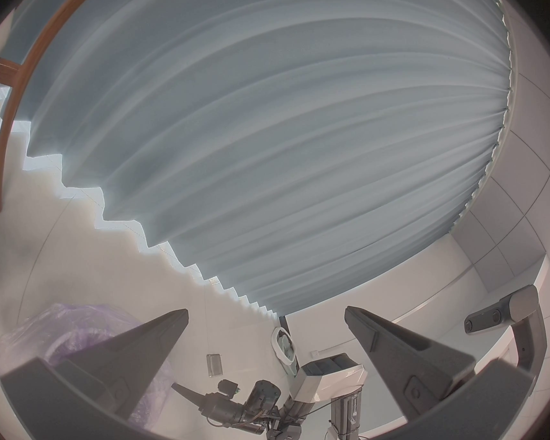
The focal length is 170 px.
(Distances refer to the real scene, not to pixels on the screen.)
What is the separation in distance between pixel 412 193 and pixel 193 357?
139.1 centimetres

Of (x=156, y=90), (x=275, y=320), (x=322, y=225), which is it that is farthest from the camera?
(x=275, y=320)

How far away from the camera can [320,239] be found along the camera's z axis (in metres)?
0.91

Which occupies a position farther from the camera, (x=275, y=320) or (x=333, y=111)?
(x=275, y=320)

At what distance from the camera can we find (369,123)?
1.678 feet

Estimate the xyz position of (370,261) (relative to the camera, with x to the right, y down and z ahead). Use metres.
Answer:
(0.889, 0.374, 1.416)

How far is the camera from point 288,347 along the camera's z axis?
1589 mm

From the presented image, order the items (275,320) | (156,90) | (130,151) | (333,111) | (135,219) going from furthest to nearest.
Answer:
(275,320)
(135,219)
(333,111)
(130,151)
(156,90)

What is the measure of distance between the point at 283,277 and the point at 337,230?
494mm

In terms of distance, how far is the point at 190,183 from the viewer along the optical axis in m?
0.51

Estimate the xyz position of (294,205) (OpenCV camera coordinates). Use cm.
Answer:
(8.1, -5.8, 68.1)

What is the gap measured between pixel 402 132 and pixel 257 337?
158.9 cm

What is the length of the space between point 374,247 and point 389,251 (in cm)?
42.8

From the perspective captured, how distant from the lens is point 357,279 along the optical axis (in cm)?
170.3

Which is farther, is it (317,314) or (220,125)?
(317,314)

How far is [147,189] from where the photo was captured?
399mm

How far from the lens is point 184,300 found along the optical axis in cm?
67.2

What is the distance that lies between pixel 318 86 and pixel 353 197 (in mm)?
476

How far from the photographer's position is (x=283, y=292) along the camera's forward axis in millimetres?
1287

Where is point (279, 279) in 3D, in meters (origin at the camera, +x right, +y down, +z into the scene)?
(0.032, 0.414, 1.117)

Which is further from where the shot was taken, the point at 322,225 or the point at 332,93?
the point at 322,225

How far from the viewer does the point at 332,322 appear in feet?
5.77

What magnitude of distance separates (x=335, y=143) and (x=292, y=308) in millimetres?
1830
